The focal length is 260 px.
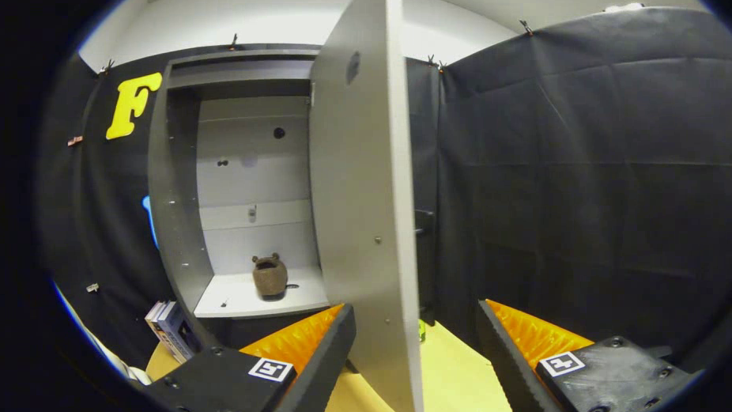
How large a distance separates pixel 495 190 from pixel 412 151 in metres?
0.444

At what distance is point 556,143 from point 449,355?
0.887 m

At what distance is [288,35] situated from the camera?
0.969m

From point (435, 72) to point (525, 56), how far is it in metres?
0.564

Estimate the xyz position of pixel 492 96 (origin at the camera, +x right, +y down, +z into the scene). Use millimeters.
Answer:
(511, -532, 897)

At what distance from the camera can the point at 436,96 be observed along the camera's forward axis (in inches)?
47.24

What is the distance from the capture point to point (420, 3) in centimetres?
118.1

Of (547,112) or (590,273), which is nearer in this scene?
(590,273)

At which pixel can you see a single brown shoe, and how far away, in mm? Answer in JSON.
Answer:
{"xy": [269, 275], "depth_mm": 571}

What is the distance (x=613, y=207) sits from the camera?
0.510 metres

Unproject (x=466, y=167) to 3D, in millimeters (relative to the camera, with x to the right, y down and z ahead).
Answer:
(447, -200, 1086)

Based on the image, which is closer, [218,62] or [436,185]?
[218,62]

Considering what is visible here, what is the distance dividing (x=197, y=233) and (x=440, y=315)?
122.0cm

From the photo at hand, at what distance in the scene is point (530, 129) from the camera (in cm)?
76.3

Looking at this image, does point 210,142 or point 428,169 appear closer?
point 210,142

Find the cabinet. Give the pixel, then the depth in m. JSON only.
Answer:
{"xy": [243, 194], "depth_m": 0.739}

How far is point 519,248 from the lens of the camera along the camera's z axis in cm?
85.7

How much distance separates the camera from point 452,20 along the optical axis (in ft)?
4.106

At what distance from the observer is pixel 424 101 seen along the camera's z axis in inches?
46.64

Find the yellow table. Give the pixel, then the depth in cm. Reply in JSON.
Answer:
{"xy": [458, 384], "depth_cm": 52.5}
